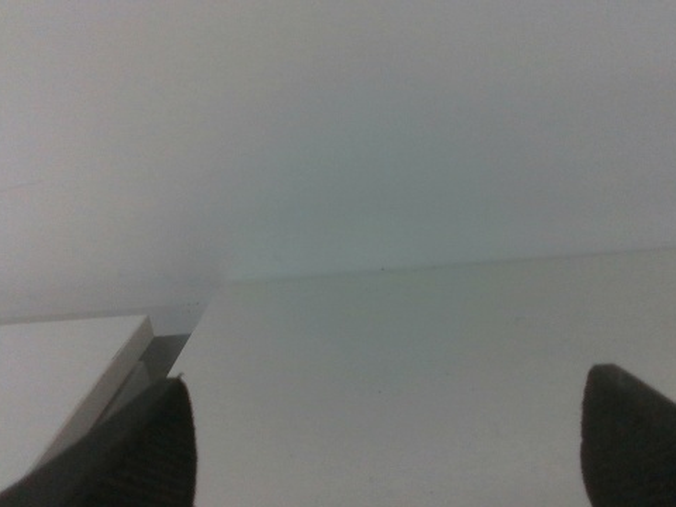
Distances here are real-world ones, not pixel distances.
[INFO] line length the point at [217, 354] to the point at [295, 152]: 20.7 centimetres.
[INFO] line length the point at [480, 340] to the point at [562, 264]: 16.5 centimetres.
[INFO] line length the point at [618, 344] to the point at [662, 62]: 26.6 centimetres.
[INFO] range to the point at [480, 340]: 51.1 centimetres.
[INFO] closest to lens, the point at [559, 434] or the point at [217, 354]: The point at [559, 434].
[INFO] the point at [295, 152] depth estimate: 62.2 centimetres.
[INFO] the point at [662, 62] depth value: 56.3 centimetres.
